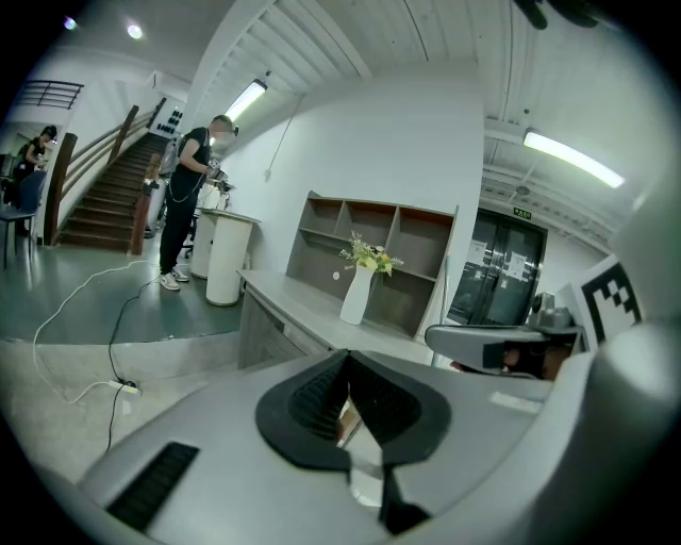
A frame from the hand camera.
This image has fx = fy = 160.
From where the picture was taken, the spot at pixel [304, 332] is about 55.2 cm away.
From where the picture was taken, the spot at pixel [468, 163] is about 60.4 cm away.
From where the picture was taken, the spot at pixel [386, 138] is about 85.0 cm away.
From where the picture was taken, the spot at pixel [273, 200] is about 143.9 cm away.
